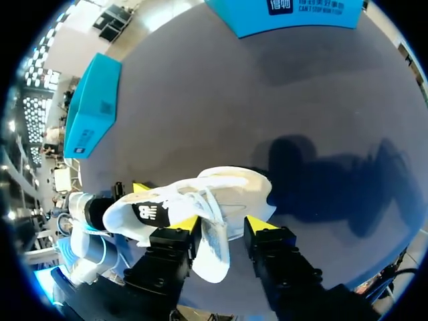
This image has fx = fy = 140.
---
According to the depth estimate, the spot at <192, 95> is 24 cm from the camera.
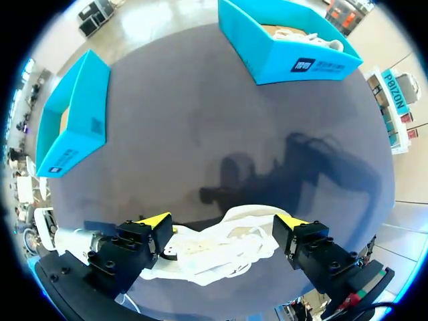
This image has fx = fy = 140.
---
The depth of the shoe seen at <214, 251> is 17 cm.
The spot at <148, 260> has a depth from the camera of 6 cm.
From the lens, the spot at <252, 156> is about 28 cm away.
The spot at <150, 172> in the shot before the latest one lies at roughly 27 cm from the camera.
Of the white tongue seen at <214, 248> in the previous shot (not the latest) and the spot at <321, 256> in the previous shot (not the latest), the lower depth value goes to the white tongue seen at <214, 248> in the previous shot (not the latest).
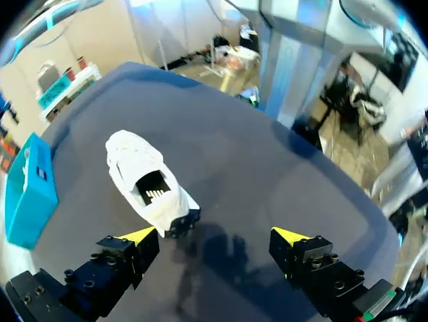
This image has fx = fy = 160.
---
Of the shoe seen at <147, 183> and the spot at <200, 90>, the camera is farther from the spot at <200, 90>.
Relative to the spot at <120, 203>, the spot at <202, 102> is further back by 16 cm.
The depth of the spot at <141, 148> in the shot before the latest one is 27 cm.
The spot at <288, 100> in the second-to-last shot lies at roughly 29 cm from the camera.
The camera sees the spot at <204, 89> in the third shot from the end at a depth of 23 cm.
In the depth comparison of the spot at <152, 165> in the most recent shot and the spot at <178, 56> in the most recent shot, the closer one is the spot at <152, 165> in the most recent shot.
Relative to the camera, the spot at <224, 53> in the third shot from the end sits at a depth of 21 cm.
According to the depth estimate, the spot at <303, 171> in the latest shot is 34 cm from the camera.
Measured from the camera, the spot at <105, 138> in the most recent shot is 41 cm away.
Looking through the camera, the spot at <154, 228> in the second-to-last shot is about 8 cm away.
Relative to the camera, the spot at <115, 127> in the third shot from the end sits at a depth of 33 cm.
